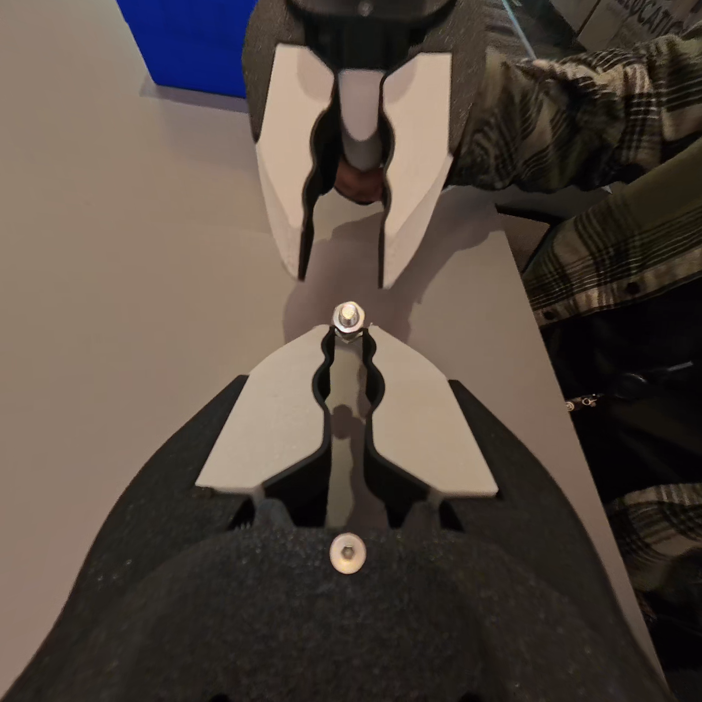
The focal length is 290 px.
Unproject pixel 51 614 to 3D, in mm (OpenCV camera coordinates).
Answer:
(-153, 134, 150)

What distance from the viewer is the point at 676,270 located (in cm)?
25.0

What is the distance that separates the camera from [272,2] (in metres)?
0.12

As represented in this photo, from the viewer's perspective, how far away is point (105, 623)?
0.136ft

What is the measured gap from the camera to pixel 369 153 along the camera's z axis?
0.540 feet

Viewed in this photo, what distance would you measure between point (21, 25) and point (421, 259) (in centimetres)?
53.8

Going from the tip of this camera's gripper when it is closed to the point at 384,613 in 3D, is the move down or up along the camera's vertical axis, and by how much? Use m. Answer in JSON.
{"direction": "down", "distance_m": 0.048}

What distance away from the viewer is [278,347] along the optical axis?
0.23 meters

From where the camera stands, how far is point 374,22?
0.12m

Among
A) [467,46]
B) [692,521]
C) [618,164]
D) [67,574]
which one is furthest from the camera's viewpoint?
[618,164]

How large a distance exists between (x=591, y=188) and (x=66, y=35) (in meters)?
0.64

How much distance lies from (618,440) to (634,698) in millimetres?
330

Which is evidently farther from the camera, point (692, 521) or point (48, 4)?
point (48, 4)

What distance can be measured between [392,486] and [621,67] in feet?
1.40

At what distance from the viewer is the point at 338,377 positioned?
0.745ft

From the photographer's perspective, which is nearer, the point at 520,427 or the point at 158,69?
the point at 520,427

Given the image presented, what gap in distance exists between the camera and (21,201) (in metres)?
0.25

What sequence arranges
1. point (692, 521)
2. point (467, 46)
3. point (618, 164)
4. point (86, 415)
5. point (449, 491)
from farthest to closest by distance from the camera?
point (618, 164) > point (692, 521) > point (86, 415) > point (467, 46) > point (449, 491)

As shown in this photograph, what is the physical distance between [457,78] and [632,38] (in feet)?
10.32

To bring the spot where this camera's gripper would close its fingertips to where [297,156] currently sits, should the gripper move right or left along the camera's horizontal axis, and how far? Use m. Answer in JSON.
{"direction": "left", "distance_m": 0.021}

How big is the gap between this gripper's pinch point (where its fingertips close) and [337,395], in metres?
0.09

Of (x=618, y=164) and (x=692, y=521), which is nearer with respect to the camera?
(x=692, y=521)

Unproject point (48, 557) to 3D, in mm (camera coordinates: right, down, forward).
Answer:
(-163, 111, 159)

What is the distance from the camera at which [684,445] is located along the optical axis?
0.24m

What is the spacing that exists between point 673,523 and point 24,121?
669 millimetres

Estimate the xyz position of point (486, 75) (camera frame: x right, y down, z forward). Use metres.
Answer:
(0.107, -0.217, 0.232)

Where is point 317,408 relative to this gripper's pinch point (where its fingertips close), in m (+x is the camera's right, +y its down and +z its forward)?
(-0.009, 0.026, -0.061)
